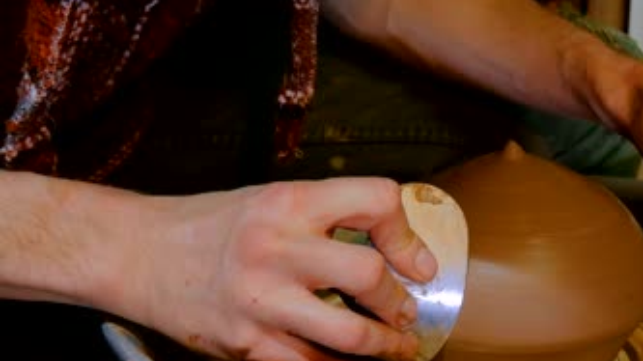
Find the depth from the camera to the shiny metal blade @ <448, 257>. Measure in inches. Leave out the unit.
37.9
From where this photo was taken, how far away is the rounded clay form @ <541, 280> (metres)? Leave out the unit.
0.984
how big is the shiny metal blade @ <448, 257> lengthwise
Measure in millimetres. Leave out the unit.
98
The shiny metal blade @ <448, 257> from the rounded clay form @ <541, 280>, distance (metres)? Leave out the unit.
0.061
